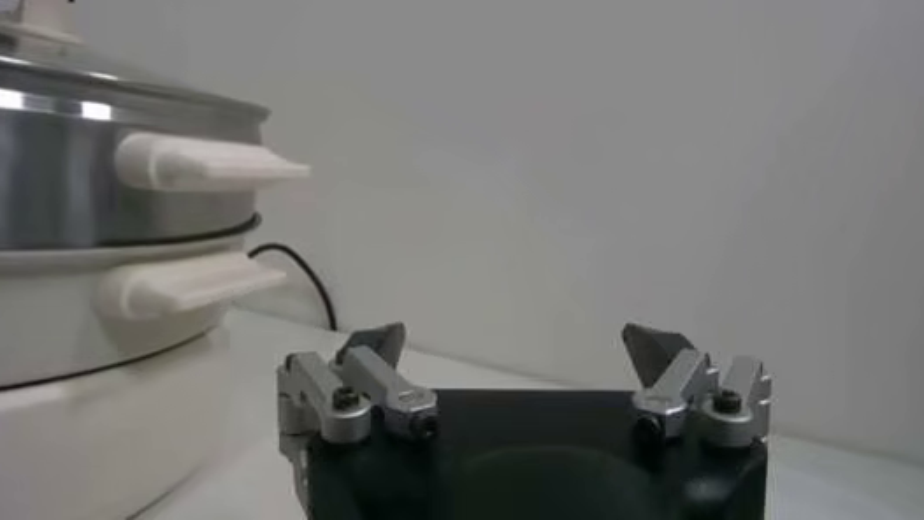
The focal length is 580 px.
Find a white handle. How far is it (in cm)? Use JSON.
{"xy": [169, 164], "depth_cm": 23.7}
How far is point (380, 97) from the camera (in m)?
0.599
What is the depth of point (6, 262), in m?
0.214
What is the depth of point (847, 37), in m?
0.477
